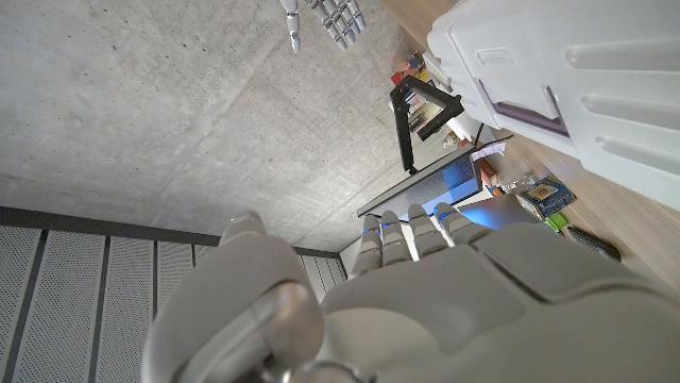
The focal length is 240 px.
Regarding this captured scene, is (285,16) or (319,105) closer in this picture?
(285,16)

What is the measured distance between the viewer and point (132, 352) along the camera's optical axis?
0.998 m

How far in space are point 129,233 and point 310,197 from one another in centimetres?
102.3

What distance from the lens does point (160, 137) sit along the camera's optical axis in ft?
3.215

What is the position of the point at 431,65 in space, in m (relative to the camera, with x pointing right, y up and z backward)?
(0.285, 0.398, -0.741)

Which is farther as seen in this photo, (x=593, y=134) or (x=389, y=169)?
(x=389, y=169)

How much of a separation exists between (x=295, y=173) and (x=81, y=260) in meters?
1.038

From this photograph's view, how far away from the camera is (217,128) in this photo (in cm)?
104.5

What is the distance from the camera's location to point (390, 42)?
1.049 m

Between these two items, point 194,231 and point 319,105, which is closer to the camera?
point 319,105

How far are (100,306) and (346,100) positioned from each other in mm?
1383

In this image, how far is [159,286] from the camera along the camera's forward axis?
120.8cm

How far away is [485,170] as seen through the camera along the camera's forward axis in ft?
3.585

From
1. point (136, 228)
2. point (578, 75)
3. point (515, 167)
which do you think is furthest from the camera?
point (136, 228)

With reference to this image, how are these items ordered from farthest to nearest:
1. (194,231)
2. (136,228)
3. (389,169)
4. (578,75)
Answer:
(389,169) > (194,231) > (136,228) > (578,75)

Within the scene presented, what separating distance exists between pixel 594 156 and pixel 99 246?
64.08 inches

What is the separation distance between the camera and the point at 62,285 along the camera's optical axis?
3.107 feet

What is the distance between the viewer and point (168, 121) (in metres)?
0.946

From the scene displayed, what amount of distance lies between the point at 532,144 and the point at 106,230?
171.6 cm

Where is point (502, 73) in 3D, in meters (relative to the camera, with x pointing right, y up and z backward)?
(0.142, 0.105, -0.208)

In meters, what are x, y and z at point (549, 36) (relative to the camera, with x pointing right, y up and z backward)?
(0.120, 0.088, -0.135)

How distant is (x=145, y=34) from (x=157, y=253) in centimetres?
99.9

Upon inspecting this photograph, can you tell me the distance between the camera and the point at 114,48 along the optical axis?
0.725 m
